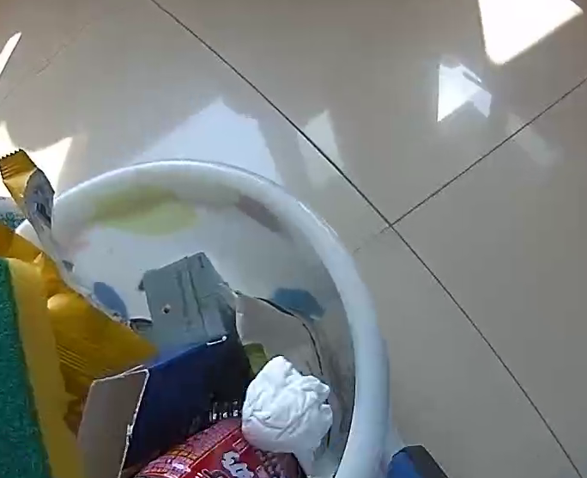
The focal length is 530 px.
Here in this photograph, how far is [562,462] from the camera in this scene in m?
0.402

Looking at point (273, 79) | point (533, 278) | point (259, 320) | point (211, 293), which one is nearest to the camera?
point (259, 320)

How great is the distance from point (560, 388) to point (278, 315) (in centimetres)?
33.8

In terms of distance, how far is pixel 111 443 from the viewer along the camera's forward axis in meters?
0.164

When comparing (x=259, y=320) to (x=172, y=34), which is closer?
(x=259, y=320)

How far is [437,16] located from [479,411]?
504 millimetres

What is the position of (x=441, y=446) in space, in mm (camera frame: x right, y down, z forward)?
(137, 176, 430)

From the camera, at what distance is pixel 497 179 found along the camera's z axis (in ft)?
1.767

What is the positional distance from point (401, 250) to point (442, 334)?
0.094 meters

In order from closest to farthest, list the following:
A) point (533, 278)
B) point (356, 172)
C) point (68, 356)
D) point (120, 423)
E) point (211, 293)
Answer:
point (120, 423)
point (68, 356)
point (211, 293)
point (533, 278)
point (356, 172)

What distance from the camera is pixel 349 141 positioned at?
59.3 centimetres

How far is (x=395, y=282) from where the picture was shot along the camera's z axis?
50.8 cm

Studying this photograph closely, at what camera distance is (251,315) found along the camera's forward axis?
8.96 inches

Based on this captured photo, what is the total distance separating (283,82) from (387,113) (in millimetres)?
141

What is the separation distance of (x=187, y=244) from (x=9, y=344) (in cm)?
11.3

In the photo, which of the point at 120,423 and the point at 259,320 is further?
the point at 259,320

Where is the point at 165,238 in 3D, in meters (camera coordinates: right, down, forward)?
(-0.061, -0.001, 0.248)

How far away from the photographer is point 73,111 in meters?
0.715

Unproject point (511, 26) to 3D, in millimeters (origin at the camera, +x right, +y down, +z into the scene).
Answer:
(303, -290, 636)

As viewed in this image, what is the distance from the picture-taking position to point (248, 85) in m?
0.663

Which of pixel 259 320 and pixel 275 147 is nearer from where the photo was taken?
pixel 259 320

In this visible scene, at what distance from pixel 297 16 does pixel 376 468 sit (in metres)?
0.677

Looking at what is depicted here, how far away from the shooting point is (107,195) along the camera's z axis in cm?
22.4
